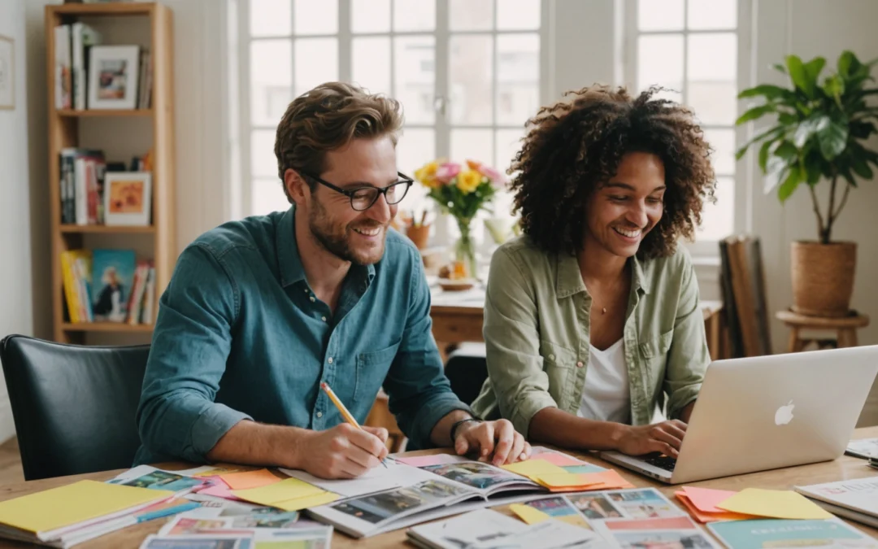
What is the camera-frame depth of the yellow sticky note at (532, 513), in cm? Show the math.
Edge pixels: (509, 505), (543, 521)
Actual size across the view ~ 4.9 cm
Apparent size = sqrt((543 - 509)**2 + (521 - 505)**2) = 38 px
Focal length ~ 950 px
Distance from the camera = focal length * actual size / apparent size = 950 * 4.9 / 38 = 122.5 cm
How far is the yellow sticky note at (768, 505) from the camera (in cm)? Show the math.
Edge pixels: (717, 506), (830, 514)
Actual size across the view ~ 15.8 cm
Apparent size = sqrt((830 - 717)**2 + (514 - 506)**2) = 113 px
Distance from the camera = focal length * actual size / apparent size = 950 * 15.8 / 113 = 132.8 cm
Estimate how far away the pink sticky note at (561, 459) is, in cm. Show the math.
Edge pixels: (529, 456), (587, 462)
Actual size across the view ~ 9.3 cm
Apparent size = sqrt((587 - 529)**2 + (462 - 456)**2) = 58 px
Distance from the camera = focal length * actual size / apparent size = 950 * 9.3 / 58 = 152.3 cm
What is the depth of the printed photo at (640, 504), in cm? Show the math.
Edge pixels: (606, 492), (683, 515)
Actual size across the view ~ 11.2 cm
Apparent size = sqrt((683 - 606)**2 + (515 - 492)**2) = 80 px
Distance from the camera = focal length * actual size / apparent size = 950 * 11.2 / 80 = 133.0 cm
